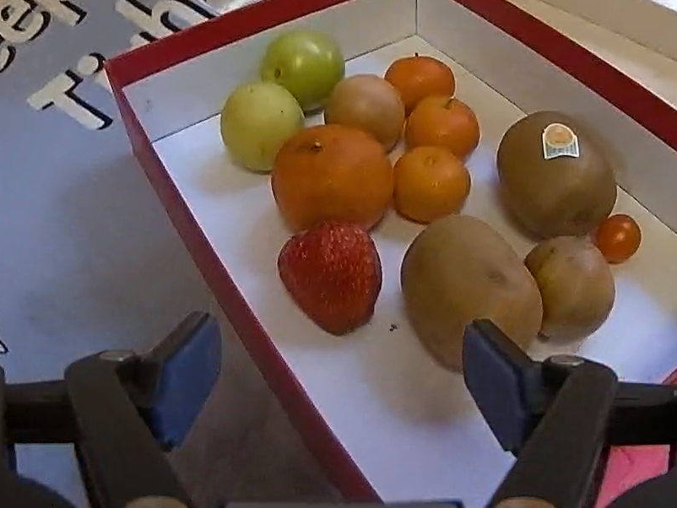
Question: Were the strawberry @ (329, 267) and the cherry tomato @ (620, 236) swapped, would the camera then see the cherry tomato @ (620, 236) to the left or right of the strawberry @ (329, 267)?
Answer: Left

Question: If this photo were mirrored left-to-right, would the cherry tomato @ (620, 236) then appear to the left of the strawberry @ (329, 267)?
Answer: Yes

